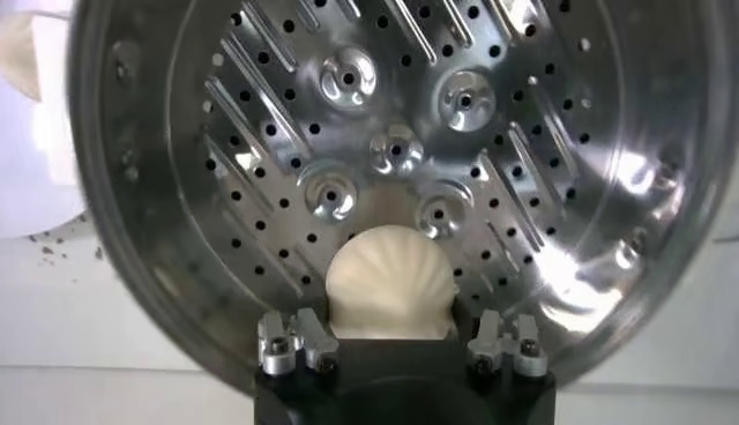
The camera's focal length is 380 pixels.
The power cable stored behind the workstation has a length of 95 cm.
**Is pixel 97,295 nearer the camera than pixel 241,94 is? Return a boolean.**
false

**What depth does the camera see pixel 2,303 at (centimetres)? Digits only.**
42.5

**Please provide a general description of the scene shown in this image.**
A black gripper with metallic fittings is positioned over a round, shiny metal vessel with a perforated base. A pale, pleated, dome-shaped item resembling a bun is at the gripper. The vessel rests on a white surface, with part of a pale object visible at the left edge.

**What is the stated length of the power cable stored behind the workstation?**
95 cm.

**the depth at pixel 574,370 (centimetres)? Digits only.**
24.1

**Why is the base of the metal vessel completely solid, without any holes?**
The base is not solid; it is perforated with many small holes.

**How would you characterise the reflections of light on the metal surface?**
Bright, with strong glare in places.

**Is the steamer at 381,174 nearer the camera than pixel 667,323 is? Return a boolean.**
true

